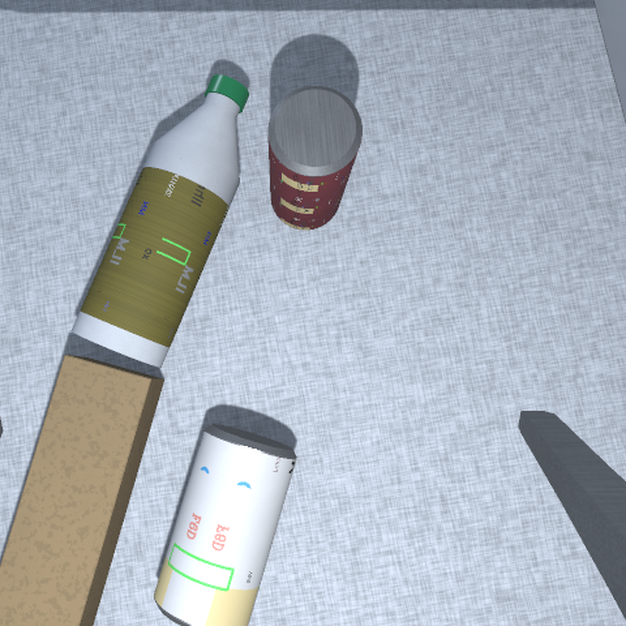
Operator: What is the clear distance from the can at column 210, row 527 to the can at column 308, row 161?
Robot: 6 inches
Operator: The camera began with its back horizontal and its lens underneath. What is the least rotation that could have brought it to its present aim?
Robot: 7°
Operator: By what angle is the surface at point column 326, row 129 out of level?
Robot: 0°
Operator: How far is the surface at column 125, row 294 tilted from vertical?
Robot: 89°
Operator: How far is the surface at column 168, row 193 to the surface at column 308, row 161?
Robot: 4 inches
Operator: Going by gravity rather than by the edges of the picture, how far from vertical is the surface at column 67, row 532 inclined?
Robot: 90°
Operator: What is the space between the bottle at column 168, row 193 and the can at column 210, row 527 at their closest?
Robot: 2 inches
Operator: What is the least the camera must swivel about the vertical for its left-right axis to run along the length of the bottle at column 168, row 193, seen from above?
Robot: 68°
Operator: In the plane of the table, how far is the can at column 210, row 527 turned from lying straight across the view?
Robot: 74°
